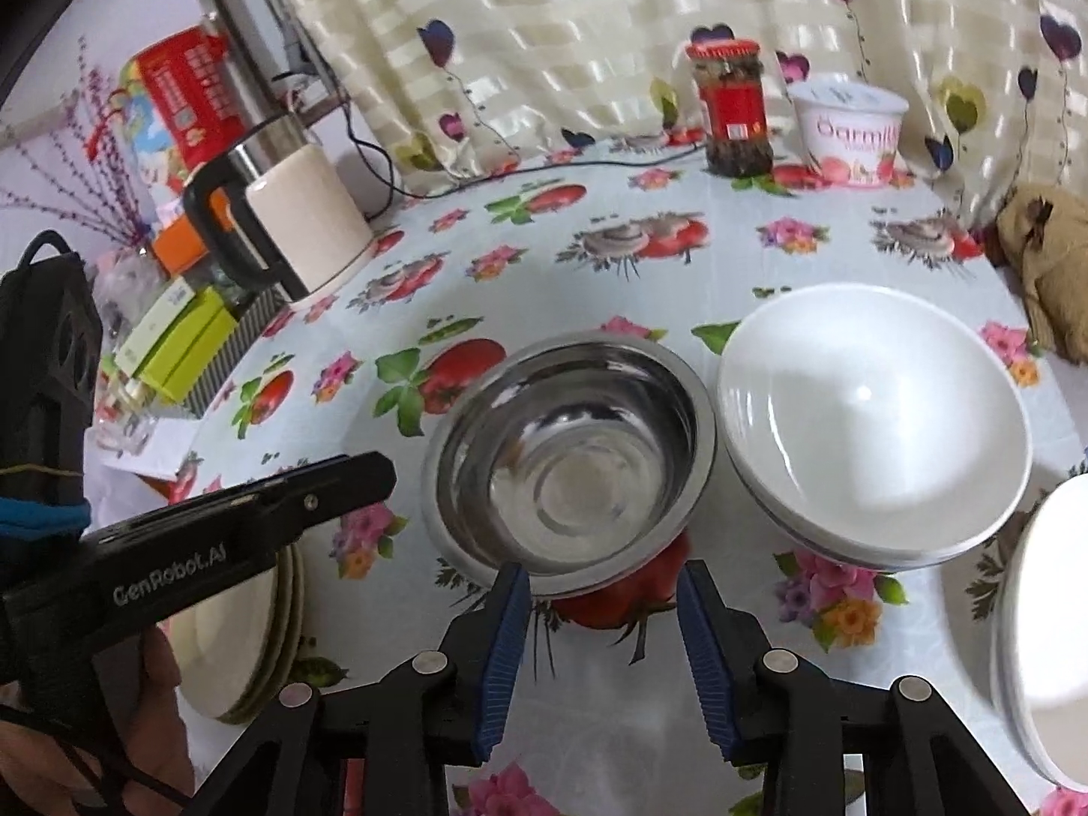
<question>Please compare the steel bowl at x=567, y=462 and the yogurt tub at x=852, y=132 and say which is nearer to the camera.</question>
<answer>steel bowl</answer>
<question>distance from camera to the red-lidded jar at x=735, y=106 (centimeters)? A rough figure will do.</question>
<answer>30</answer>
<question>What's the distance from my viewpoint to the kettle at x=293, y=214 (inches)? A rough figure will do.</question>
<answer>15</answer>
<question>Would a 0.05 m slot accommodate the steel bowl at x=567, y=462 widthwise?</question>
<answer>no</answer>
